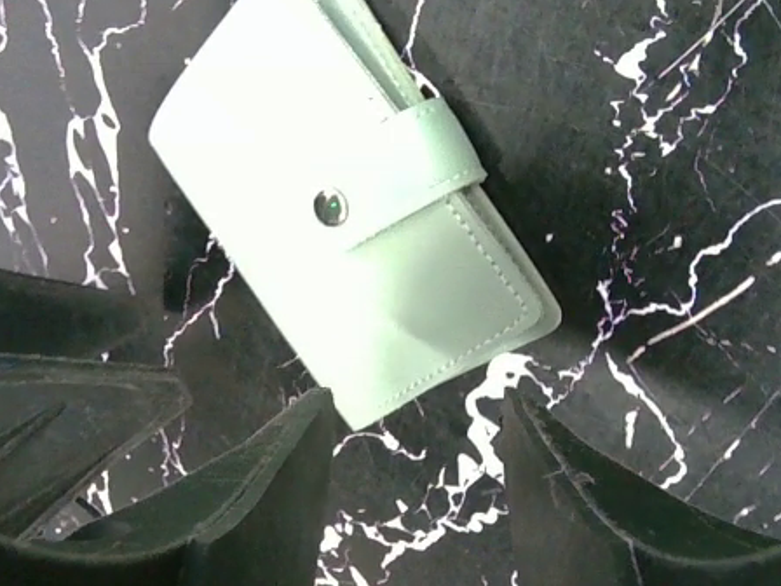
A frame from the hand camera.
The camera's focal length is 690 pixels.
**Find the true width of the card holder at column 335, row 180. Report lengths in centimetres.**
10.6cm

